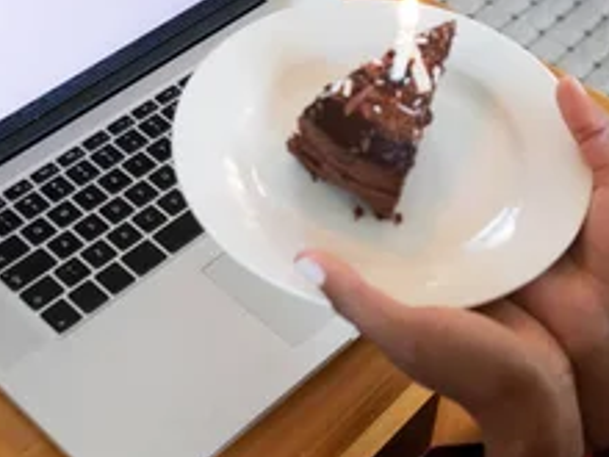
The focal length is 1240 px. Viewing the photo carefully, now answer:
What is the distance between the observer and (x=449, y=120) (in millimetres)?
821

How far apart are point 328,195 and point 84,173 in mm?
183

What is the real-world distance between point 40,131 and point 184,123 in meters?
0.15

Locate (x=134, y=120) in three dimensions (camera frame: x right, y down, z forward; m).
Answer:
(-0.12, -0.08, 0.88)

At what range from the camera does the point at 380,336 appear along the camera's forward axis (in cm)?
67

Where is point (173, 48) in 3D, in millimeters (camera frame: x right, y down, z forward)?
(-97, -134, 919)

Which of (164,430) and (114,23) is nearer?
(164,430)

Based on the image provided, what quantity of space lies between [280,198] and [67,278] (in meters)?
0.15

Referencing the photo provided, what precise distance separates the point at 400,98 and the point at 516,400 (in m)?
0.21

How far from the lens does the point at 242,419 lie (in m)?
0.73

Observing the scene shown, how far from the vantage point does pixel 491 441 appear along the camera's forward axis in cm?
73

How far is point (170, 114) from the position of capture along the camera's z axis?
882 mm

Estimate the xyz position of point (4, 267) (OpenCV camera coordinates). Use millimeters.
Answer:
(-190, 24, 790)

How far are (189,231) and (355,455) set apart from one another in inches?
7.1

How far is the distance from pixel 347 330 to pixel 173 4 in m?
0.29

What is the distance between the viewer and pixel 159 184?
0.84 m

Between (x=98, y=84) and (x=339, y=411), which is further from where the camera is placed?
(x=98, y=84)

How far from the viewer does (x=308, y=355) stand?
0.76 meters

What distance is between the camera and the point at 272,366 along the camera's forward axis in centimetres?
75

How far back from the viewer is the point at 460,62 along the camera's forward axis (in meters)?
0.83
